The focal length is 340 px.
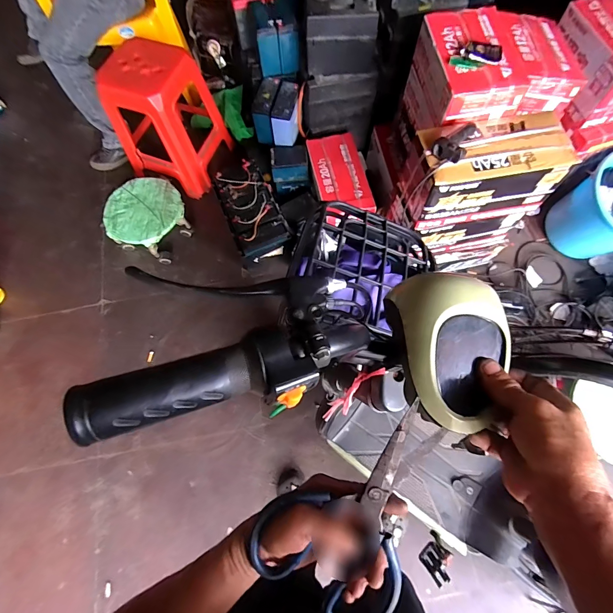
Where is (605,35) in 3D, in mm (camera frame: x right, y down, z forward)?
(834, -758, 957)

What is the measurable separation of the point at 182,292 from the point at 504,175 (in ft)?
3.979

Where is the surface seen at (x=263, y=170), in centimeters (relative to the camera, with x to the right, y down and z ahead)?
(-19.2, -59.9, 151.3)

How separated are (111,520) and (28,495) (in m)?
0.287

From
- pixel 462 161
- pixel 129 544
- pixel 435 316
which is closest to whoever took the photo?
pixel 435 316

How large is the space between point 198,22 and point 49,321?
1568 millimetres

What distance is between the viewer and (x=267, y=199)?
1.361 metres

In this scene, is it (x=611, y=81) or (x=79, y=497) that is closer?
(x=611, y=81)

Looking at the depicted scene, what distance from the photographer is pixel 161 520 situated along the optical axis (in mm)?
1088

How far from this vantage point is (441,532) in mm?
845

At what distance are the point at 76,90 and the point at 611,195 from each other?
2.028m

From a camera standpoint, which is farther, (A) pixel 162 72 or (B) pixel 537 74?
(A) pixel 162 72

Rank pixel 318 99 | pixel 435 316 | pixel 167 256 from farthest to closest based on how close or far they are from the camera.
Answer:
pixel 167 256 → pixel 318 99 → pixel 435 316

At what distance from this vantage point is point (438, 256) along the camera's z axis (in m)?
1.240

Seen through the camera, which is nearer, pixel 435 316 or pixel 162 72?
pixel 435 316

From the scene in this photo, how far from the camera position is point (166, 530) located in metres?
1.060

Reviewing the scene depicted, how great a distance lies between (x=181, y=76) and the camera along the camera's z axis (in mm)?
1245

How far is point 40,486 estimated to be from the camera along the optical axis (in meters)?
1.163

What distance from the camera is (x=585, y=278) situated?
53.50 inches

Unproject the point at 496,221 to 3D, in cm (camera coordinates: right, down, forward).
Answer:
(62.3, -27.9, 112.7)

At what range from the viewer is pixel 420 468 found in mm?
889

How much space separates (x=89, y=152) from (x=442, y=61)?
1573 millimetres

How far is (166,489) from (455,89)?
145.5 centimetres
